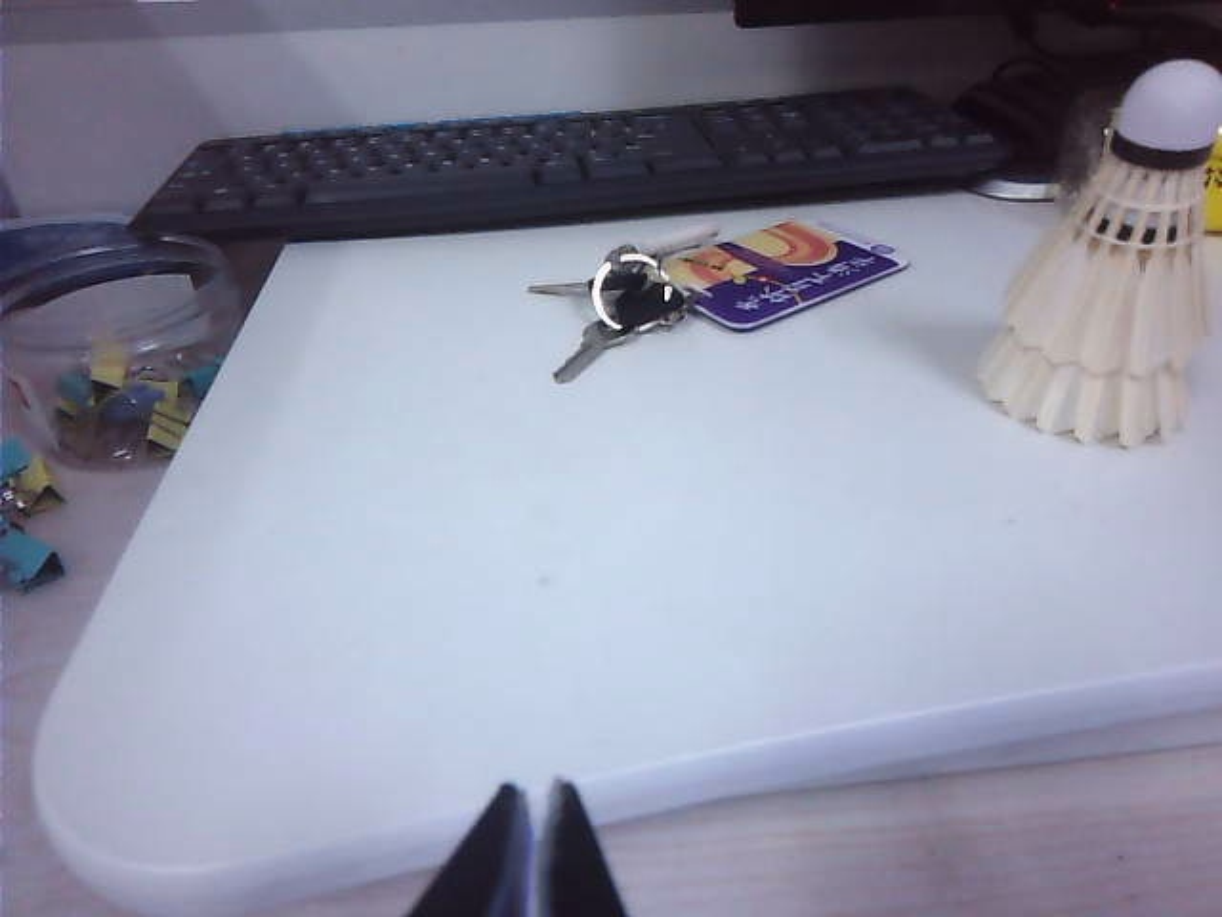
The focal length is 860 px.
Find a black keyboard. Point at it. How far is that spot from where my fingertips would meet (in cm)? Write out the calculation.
Where the fingertips would meet: pixel (542, 808), depth: about 9.5 cm
Black keyboard: pixel (388, 180), depth: about 44.4 cm
Ahead = object depth - fingertip depth = 44.4 - 9.5 = 34.9 cm
Right of the fingertips: about -11.2 cm
Down from the fingertips: about -18.1 cm
Distance = sqrt(ahead^2 + right^2 + down^2) = sqrt(34.9^2 + (-11.2)^2 + (-18.1)^2) = 40.9 cm
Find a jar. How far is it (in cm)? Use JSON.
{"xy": [121, 319], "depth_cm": 37.7}
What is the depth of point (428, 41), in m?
0.522
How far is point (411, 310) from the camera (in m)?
0.375
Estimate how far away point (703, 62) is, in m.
0.541
